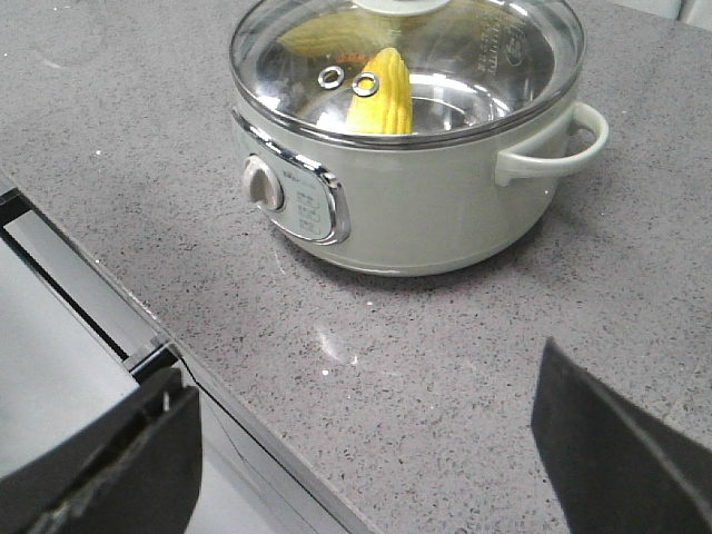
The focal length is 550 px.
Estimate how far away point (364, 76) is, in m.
0.436
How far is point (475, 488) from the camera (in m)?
0.314
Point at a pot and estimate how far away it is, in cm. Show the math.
Position in the image: (423, 211)
Edges: (238, 138), (609, 138)
Size in pixels = 609 - 238 = 371 px
Physical size: about 23.2 cm
Depth = focal length * physical size / size in pixels = 550 * 23.2 / 371 = 34.4 cm
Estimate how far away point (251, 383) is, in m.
0.368
